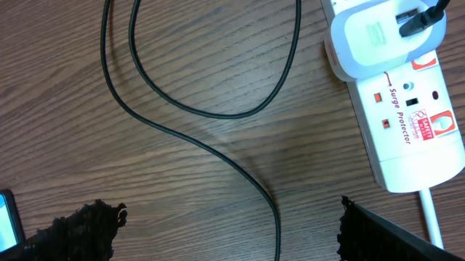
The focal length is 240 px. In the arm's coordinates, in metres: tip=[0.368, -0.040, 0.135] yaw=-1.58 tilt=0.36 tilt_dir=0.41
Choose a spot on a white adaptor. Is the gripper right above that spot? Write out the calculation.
White adaptor: pixel (401, 100)
Going straight down, the gripper lands at: (252, 150)
Offset right in the picture ≈ 0.118 m
Offset up in the picture ≈ 0.050 m
Picture right, in the arm's axes = (cos(yaw), sin(yaw)) = (cos(-1.58), sin(-1.58)) = (-0.009, -1.000)
Picture up, in the arm's axes = (-sin(yaw), cos(yaw)) = (1.000, -0.009)
Move = offset right * picture right + offset up * picture up = 0.118 * (-0.009, -1.000) + 0.050 * (1.000, -0.009) = (0.049, -0.118) m
Target = tip + move = (0.368, -0.040) + (0.049, -0.118) = (0.417, -0.158) m
Distance to move = sqrt(0.049^2 + (-0.118)^2) = 0.128 m
Lined up (within 0.02 m)? 0.128 >= 0.02, so no
